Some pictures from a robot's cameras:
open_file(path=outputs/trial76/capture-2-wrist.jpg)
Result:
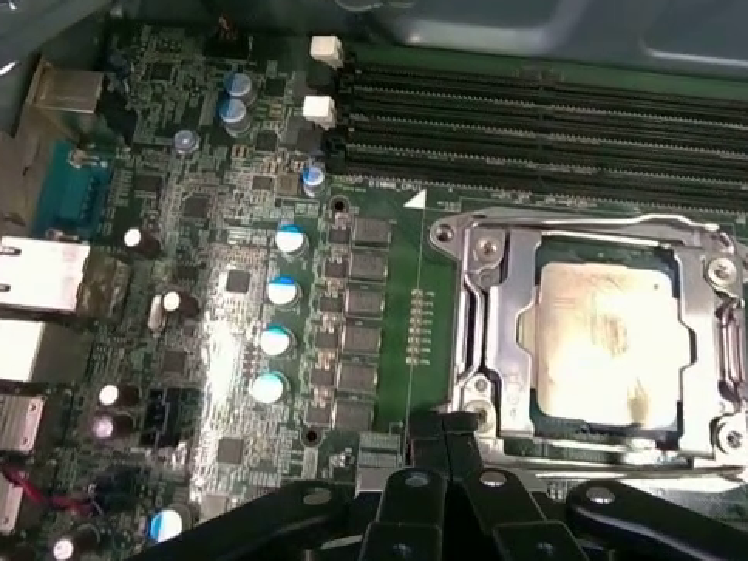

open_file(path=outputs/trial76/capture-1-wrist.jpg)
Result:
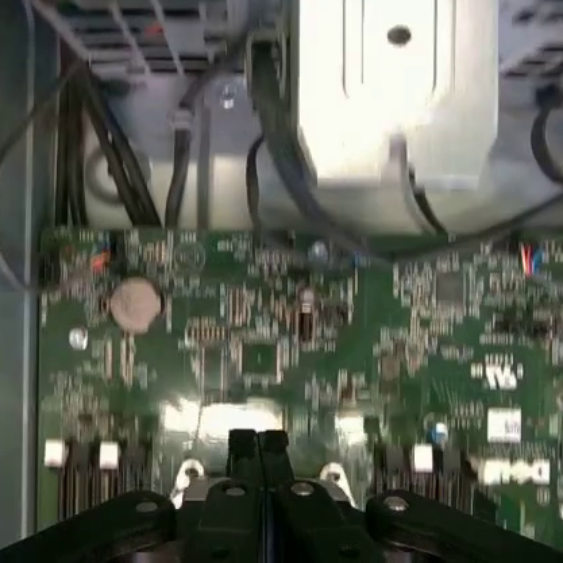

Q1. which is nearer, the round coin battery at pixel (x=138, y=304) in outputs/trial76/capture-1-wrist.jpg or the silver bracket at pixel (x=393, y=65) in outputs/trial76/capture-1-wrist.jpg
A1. the silver bracket

